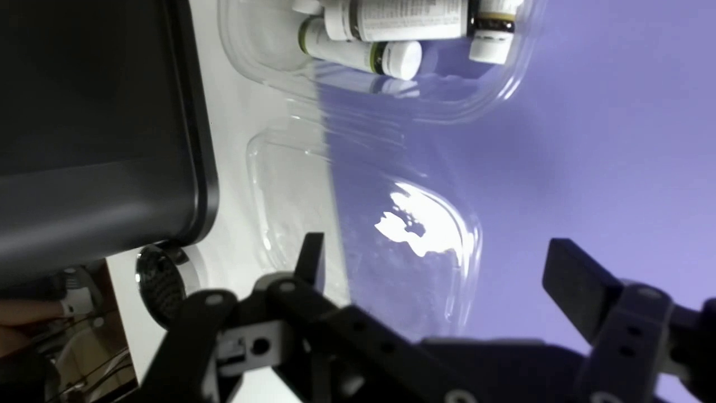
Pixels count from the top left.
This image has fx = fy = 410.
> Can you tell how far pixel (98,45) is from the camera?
12.3 in
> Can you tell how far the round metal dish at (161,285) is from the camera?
16.1 in
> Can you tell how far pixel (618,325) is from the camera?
3.7 in
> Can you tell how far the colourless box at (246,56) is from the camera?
12.8 in
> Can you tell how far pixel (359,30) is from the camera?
8.8 in
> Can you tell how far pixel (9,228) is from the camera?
10.8 in
